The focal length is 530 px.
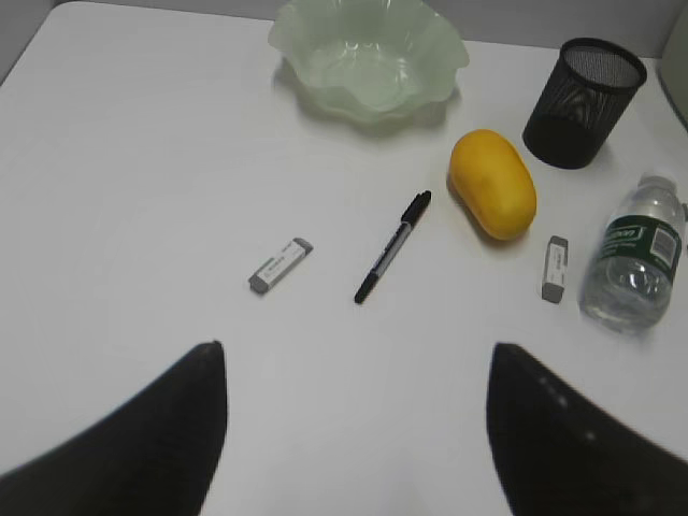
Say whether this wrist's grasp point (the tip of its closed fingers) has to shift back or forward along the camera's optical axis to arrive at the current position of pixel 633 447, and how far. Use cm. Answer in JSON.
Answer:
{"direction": "back", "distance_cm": 4.3}

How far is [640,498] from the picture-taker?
6.4 cm

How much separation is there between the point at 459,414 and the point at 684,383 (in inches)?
7.17

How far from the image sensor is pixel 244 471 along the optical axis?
0.332 m

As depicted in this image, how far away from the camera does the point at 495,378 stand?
11.3 centimetres

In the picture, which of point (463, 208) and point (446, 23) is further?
point (446, 23)

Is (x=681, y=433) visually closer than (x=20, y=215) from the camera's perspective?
Yes

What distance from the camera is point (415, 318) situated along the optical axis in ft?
1.360

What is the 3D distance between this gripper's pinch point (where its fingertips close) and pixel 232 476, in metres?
0.250

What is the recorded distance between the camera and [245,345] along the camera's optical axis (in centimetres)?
38.5

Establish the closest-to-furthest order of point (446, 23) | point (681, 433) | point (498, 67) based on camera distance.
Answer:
point (681, 433), point (446, 23), point (498, 67)

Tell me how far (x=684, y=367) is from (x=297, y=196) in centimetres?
34.4

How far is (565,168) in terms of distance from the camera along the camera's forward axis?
546 millimetres

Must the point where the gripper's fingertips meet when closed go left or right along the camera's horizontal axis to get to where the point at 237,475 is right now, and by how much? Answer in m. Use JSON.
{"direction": "left", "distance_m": 0.069}

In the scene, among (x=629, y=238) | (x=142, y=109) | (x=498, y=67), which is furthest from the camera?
(x=498, y=67)

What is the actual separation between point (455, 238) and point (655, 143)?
291 millimetres

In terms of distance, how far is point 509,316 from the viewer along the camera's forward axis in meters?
0.426

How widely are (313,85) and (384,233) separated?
17.7 cm

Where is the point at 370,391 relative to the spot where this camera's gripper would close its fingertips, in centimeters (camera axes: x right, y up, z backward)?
(1.6, -7.6, -25.3)

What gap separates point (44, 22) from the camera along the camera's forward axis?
23.94 inches

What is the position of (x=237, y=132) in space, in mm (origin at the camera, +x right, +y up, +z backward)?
(-107, 105, -527)

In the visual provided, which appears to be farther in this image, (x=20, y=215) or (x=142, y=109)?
(x=142, y=109)

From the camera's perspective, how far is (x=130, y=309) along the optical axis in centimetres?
39.4

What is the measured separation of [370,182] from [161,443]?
0.432 meters

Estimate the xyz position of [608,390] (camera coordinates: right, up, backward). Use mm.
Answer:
(196, -113, -395)

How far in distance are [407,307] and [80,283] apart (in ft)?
0.826

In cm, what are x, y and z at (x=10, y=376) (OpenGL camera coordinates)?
(-22.1, -9.2, -35.3)
